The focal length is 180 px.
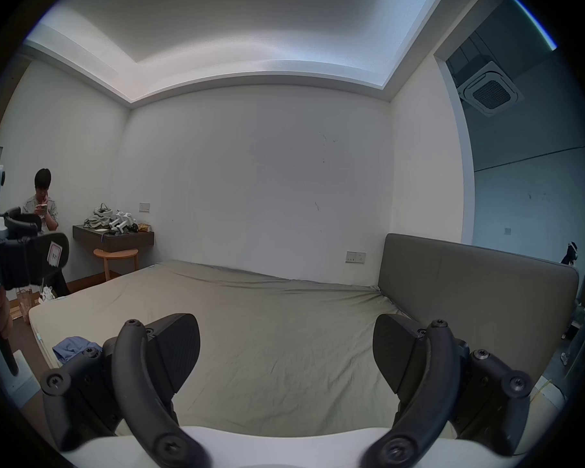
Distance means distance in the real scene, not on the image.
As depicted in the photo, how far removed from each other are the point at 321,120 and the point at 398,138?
2.356 feet

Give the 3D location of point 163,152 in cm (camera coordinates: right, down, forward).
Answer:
(-135.5, -85.7, 149.0)

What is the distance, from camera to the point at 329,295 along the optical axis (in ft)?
4.15

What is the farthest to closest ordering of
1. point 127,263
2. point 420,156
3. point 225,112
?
point 225,112 → point 127,263 → point 420,156

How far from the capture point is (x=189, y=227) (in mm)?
1537

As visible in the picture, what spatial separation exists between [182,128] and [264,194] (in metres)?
1.18

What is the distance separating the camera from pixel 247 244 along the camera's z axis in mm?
1533

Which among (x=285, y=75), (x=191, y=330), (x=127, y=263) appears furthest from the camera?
(x=285, y=75)

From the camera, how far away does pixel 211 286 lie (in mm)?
1142

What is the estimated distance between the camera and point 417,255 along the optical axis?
0.97m

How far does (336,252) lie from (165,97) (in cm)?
260.5

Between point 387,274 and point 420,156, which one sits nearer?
point 420,156

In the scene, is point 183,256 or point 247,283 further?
point 183,256

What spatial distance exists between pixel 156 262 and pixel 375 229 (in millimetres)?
2190

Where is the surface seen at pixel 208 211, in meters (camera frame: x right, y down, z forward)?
(-0.747, -0.201, 1.521)

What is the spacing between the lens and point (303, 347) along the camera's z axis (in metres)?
0.67

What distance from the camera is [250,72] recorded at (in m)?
1.27

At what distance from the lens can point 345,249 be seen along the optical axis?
1.51m

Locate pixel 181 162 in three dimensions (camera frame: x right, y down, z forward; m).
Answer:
(-1.090, -0.707, 1.494)

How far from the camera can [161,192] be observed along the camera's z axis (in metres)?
1.52

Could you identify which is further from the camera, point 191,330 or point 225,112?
point 225,112

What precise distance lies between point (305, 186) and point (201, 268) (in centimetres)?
113.1

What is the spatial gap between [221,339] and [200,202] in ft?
4.14
